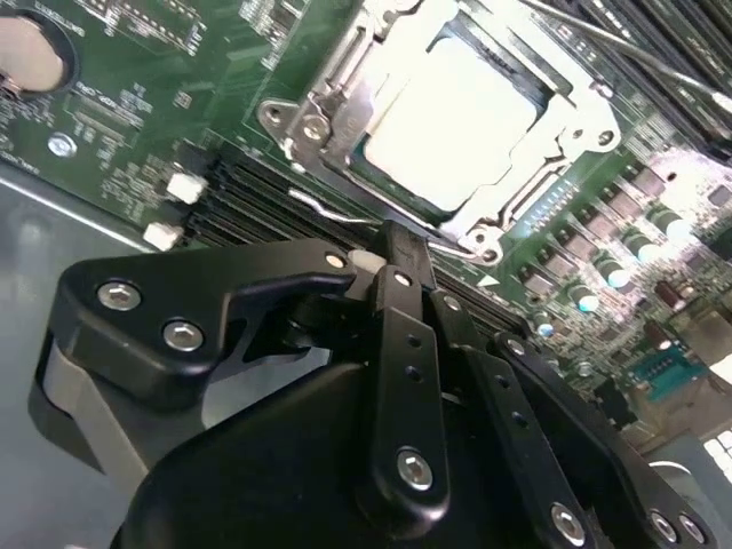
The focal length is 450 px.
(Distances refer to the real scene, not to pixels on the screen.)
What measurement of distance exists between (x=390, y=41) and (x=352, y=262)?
0.063 meters

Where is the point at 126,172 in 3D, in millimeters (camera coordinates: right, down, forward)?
(-81, -34, 153)

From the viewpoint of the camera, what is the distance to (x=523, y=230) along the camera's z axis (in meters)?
0.171

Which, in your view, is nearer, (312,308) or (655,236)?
(312,308)

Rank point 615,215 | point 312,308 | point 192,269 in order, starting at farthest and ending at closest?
point 615,215
point 312,308
point 192,269

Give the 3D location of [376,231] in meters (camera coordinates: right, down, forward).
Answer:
(0.005, -0.015, 0.167)

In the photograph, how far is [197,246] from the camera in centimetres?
16.6

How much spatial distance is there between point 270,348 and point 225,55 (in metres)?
0.089

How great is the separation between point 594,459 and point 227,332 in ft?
0.261

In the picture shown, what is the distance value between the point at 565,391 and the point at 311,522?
7.6cm

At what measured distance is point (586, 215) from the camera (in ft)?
0.543

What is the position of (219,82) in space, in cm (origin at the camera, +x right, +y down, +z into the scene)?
(-4.5, -5.8, 13.8)

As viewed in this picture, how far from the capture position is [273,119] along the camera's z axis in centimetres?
14.6

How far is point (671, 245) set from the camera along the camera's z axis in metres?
0.177

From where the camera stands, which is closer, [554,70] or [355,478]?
[355,478]

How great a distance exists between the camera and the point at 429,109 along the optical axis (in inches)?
5.38

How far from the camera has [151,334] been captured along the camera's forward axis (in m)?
0.068

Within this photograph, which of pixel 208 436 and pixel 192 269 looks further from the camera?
pixel 192 269

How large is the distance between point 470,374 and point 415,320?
0.016 meters

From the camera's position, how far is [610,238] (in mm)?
174

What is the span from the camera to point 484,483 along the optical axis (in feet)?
0.243

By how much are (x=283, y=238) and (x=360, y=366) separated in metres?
0.090

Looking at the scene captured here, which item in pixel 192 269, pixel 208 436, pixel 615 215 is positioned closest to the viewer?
pixel 208 436
